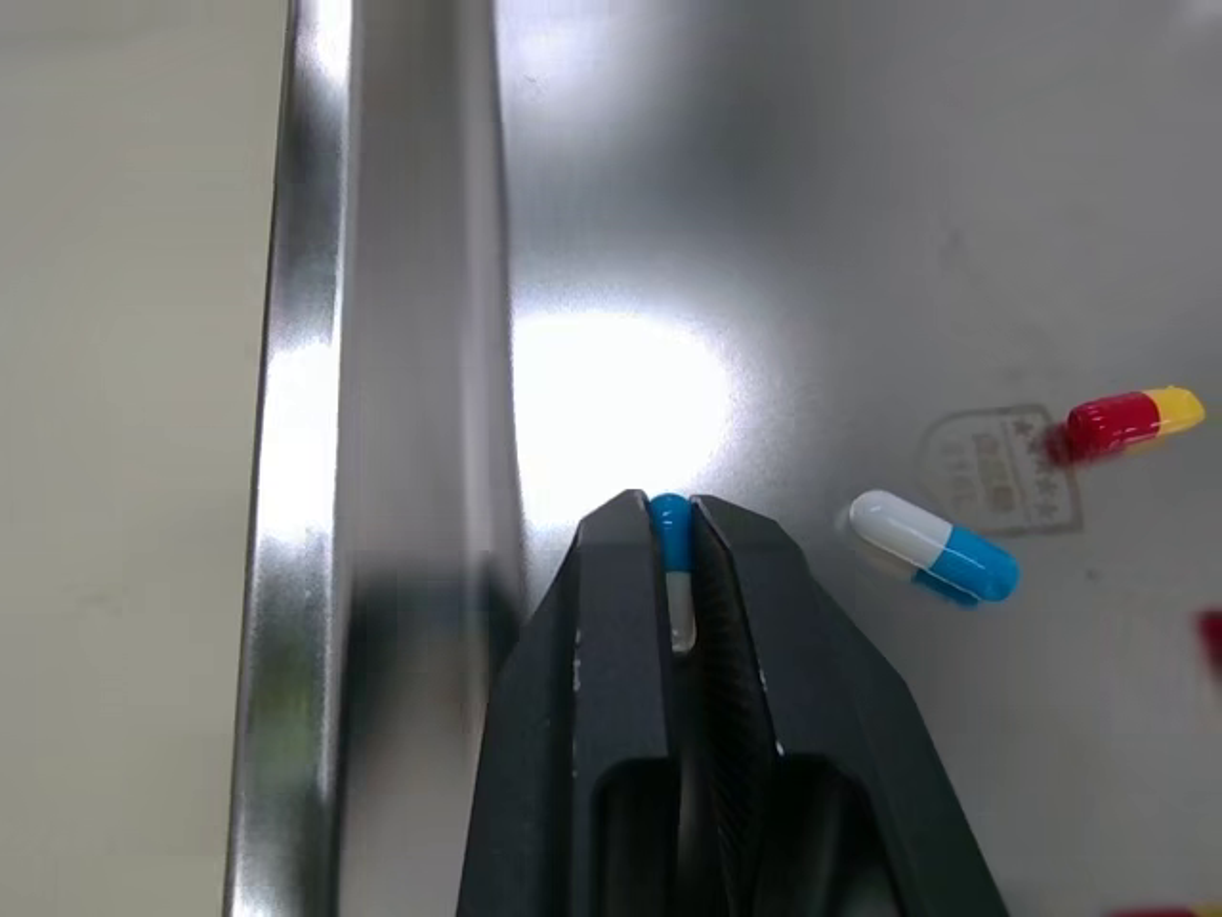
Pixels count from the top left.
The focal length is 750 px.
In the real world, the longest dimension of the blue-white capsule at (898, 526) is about 0.024 m.
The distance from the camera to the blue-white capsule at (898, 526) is 0.102 m.
